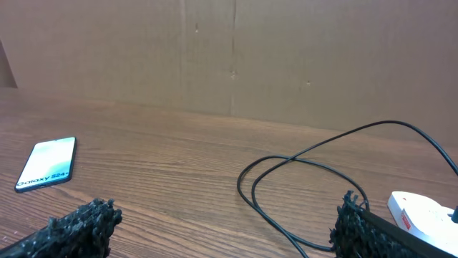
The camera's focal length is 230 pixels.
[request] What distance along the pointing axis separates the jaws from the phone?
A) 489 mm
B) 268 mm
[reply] B) 268 mm
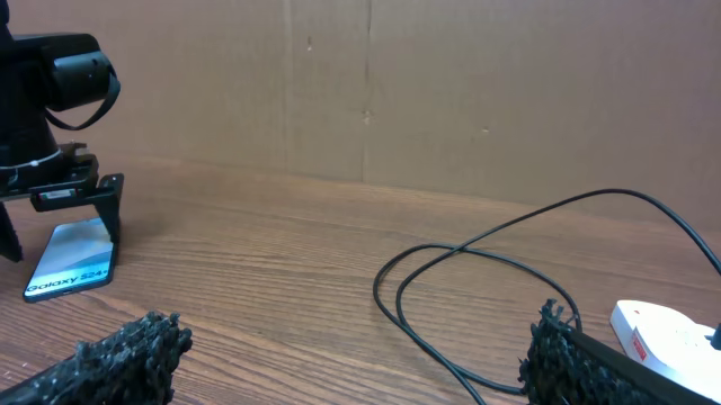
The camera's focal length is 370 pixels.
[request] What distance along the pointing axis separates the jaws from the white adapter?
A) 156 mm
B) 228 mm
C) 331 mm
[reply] A) 156 mm
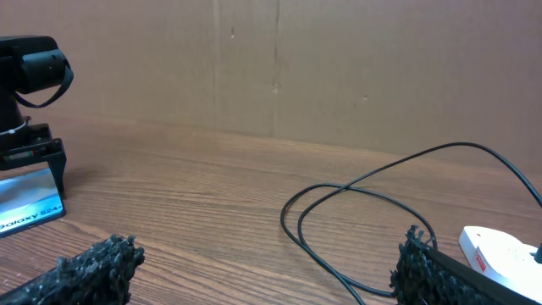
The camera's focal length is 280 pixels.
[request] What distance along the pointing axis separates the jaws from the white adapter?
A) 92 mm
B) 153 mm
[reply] B) 153 mm
